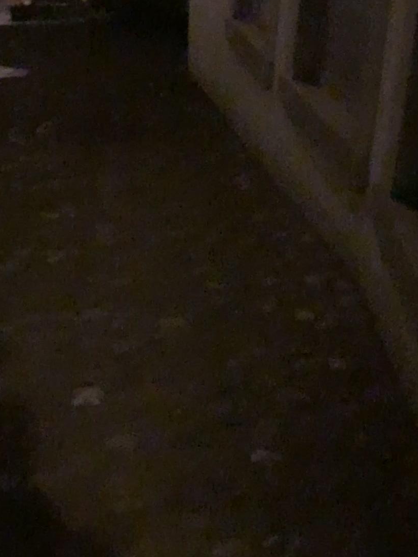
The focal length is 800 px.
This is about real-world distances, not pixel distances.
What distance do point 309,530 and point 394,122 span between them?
127 cm

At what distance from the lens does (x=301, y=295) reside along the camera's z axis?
3.03 m

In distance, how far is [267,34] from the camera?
4316 millimetres

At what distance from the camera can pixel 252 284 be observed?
3.12m

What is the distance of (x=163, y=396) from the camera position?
2.39 meters

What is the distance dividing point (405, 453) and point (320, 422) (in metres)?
0.24

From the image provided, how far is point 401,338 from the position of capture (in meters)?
2.37

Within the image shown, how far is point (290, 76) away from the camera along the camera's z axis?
3.85m

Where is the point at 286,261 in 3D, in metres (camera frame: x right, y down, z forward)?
(0.32, -0.07, 3.31)

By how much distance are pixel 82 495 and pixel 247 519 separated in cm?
41

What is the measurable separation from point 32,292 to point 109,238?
2.00ft

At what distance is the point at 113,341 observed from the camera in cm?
268

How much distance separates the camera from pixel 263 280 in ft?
10.3

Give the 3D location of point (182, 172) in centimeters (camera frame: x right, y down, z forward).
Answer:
(-15, -58, 441)

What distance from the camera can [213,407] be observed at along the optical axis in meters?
2.34

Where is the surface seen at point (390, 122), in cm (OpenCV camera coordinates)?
(57, -49, 252)
